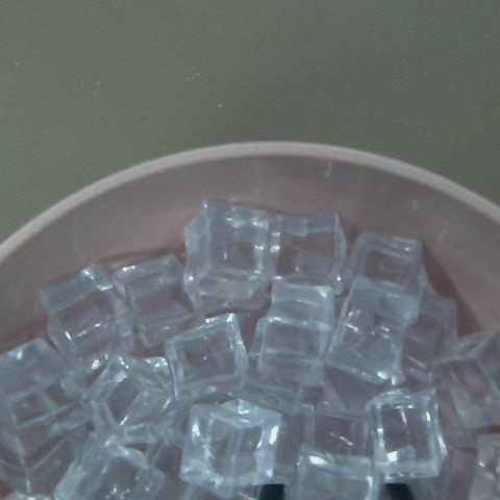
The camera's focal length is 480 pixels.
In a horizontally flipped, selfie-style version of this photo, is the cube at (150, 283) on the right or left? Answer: right
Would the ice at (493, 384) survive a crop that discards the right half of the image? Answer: no
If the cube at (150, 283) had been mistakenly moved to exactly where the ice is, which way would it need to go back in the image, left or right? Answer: left
